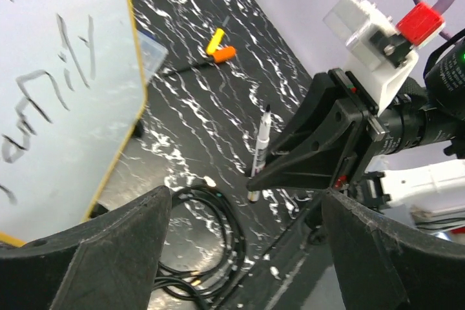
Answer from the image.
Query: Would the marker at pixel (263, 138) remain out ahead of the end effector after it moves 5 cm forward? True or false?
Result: true
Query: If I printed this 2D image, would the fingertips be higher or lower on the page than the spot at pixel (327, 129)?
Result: lower
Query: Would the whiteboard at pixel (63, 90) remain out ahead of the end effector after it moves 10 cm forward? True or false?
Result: true
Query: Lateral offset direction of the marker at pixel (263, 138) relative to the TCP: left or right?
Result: right
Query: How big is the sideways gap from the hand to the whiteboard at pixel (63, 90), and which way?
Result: left: 17.0 cm
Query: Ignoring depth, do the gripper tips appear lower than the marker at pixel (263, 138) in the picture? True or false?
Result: true
